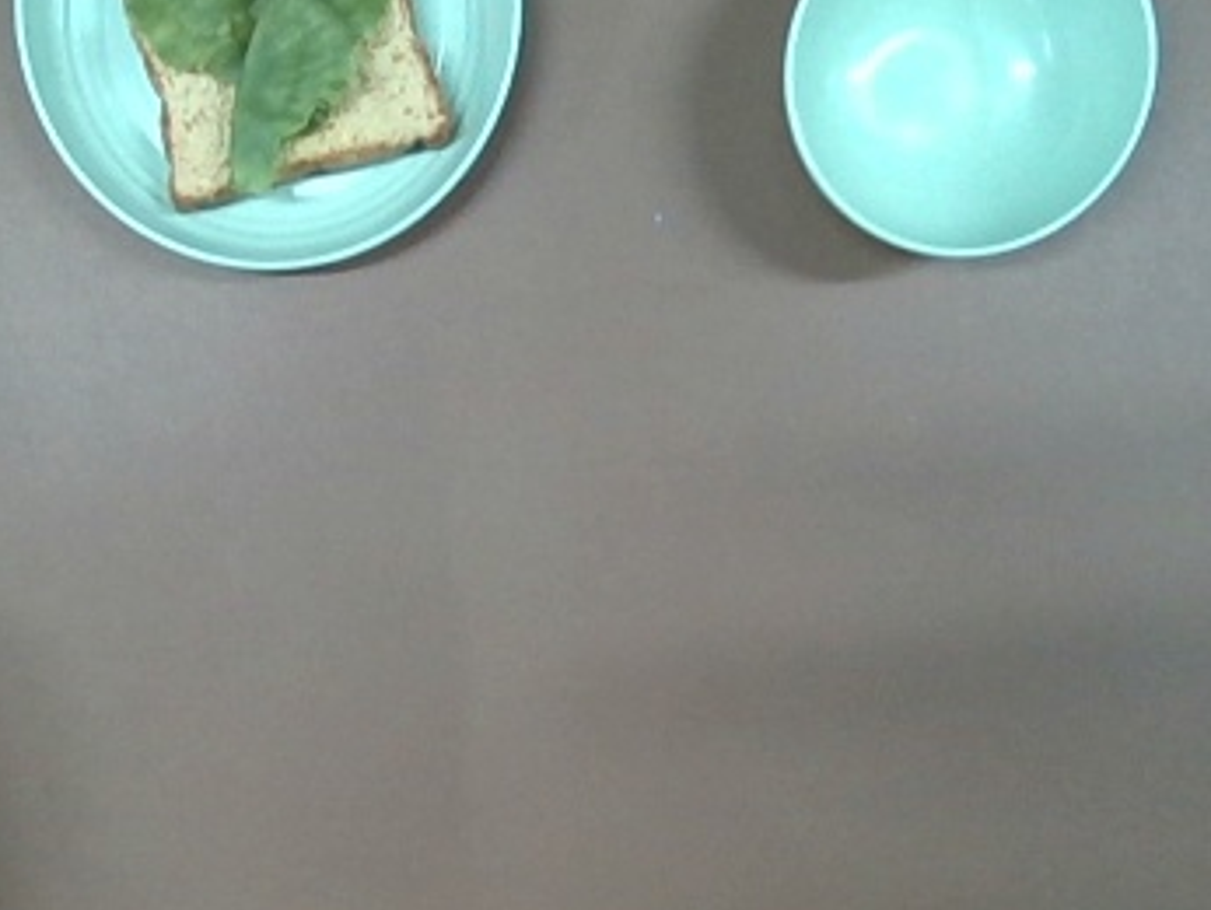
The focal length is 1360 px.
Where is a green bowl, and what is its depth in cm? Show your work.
Position in the image: (974, 33)
Opposite edges: (785, 64), (1156, 64)
Size in the image = 1156 - 785 = 371 px
True size ≈ 13.3 cm
Depth = focal length × true size / size in the image = 1360 × 13.3 / 371 = 48.8 cm
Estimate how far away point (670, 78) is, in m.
0.546
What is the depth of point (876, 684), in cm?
58.5
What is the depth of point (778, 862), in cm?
60.0
